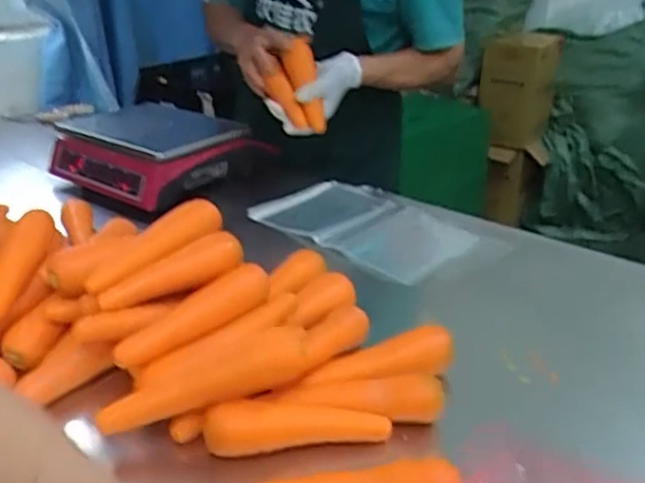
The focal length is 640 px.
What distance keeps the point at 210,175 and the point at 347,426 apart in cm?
68.9

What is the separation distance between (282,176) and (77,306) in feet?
2.03

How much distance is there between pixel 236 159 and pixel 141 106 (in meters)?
0.36

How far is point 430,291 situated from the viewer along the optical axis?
0.90 metres

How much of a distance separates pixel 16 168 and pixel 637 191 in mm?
2218

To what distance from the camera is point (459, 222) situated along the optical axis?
1038 mm

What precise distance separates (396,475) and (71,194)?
88.0cm

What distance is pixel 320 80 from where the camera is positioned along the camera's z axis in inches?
46.18

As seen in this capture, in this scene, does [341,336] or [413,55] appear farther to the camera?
[413,55]

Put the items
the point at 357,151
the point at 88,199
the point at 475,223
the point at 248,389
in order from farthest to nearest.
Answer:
1. the point at 357,151
2. the point at 88,199
3. the point at 475,223
4. the point at 248,389

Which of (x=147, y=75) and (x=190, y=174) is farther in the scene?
(x=147, y=75)

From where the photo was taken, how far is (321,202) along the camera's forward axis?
1.15 m

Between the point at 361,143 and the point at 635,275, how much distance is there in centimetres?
70.6

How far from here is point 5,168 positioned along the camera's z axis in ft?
4.43

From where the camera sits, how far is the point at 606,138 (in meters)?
2.45

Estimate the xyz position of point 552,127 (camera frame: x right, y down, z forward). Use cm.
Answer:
(94.8, -46.9, 265.8)

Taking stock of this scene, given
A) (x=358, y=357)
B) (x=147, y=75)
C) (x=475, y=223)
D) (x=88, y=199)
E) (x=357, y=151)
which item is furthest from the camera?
(x=147, y=75)

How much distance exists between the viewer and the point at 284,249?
1079 millimetres

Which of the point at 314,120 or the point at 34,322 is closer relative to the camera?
the point at 34,322

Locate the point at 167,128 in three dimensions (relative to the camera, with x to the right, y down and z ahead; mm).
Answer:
(-308, -224, 1283)

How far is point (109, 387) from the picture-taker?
68.1 centimetres

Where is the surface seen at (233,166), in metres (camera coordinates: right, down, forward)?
(-0.164, -0.138, 1.189)

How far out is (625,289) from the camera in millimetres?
837
